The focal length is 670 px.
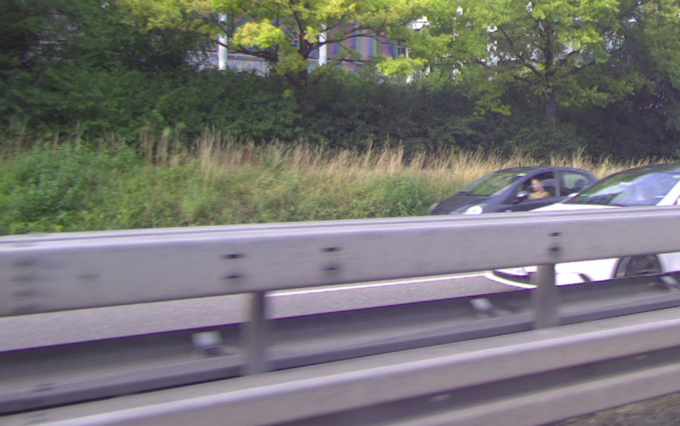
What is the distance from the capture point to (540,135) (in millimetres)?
25786

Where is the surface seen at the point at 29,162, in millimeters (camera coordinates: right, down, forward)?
(-6271, -1036, 14885)

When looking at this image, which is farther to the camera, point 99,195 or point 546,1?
point 546,1

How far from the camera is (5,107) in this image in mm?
20610

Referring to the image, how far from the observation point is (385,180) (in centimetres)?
1709

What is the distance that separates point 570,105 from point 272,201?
19.6 metres

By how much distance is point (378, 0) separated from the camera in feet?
66.6

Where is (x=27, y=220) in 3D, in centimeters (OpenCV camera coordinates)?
(-572, 7, 1362)

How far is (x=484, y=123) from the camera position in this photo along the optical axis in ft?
81.2

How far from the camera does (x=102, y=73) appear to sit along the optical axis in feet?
68.4

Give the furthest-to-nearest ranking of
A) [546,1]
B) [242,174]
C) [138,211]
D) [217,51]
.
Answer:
[217,51] > [546,1] > [242,174] > [138,211]

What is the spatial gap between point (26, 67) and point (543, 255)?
21.6m

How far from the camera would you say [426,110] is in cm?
2433

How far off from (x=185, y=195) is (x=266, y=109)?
23.6 ft

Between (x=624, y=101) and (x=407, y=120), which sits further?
(x=624, y=101)

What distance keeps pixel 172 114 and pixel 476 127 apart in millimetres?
10583

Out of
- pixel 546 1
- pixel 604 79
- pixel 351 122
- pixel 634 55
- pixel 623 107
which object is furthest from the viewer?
pixel 623 107

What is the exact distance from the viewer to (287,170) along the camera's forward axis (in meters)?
15.9

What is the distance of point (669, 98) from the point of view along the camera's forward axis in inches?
1128

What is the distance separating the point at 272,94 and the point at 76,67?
6011 mm

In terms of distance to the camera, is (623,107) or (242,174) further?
(623,107)

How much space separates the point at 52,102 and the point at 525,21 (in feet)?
49.5

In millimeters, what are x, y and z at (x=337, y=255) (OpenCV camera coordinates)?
(-14, 635, 10884)
